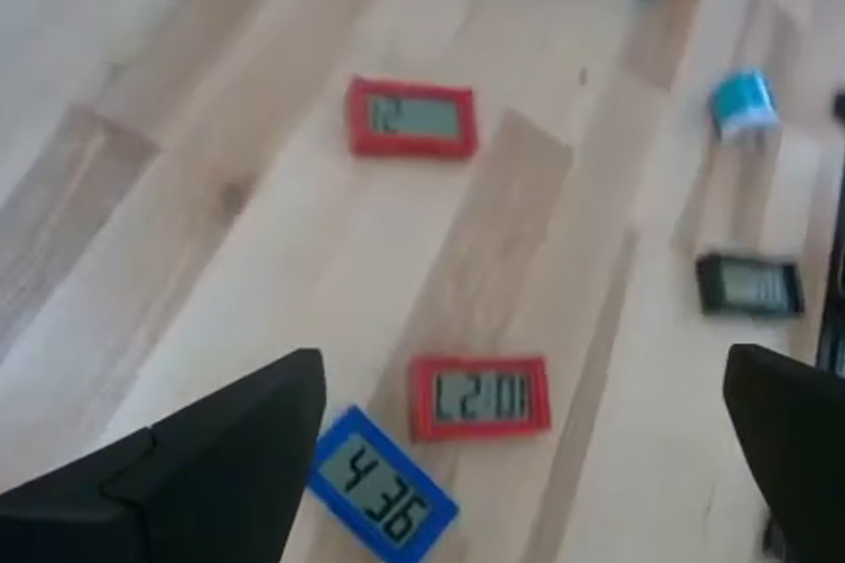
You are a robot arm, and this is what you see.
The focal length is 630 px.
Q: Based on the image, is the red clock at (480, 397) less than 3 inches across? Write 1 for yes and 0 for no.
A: 1
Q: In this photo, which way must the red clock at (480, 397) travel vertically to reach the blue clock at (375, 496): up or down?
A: Down.
